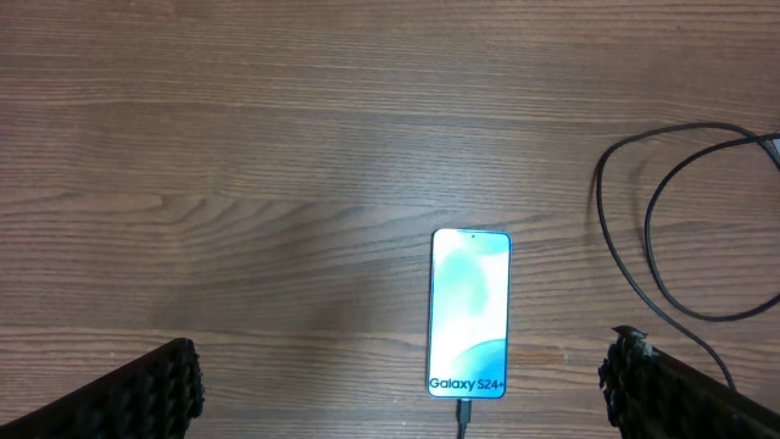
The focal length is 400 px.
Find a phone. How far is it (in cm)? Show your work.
Position in the image: (472, 251)
Edge pixels: (466, 398), (472, 230)
Span in the image = sqrt((472 - 466)^2 + (398 - 230)^2) = 168 px
Real span ≈ 15.7 cm
Distance from the camera = focal length * real span / span in the image = 400 * 15.7 / 168 = 37.4 cm
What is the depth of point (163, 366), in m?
0.076
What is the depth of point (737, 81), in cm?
41.5
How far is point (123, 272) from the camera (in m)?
0.359
